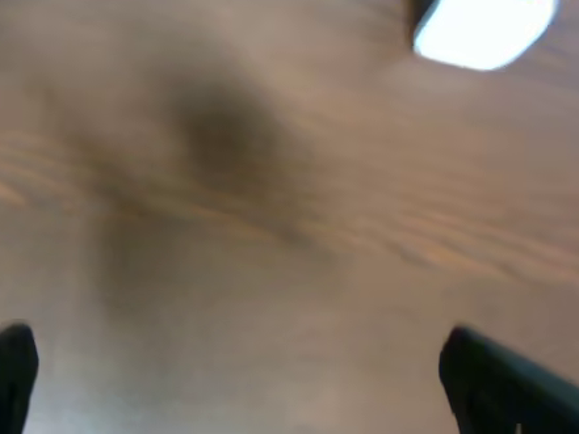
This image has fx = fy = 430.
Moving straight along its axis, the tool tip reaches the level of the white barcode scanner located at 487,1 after 11.3 in.
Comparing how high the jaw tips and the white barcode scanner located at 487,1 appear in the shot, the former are lower.
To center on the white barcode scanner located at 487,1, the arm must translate right.
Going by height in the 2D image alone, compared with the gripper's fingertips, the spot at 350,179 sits higher.
